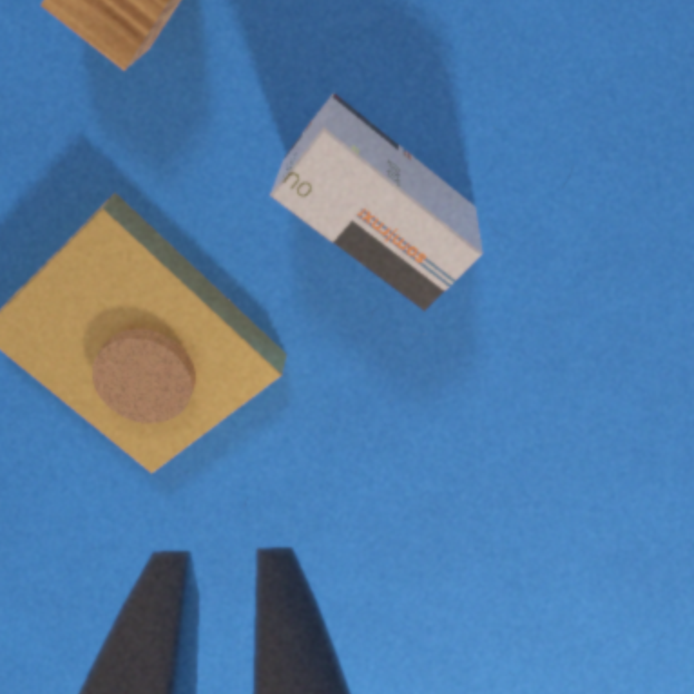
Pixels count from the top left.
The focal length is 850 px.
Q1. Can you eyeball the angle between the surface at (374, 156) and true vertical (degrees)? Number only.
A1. 1

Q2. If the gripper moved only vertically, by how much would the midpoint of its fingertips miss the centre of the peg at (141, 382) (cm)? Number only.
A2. 11.8

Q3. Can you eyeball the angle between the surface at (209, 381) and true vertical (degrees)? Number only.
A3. 90

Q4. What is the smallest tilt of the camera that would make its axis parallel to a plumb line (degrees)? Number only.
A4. 31

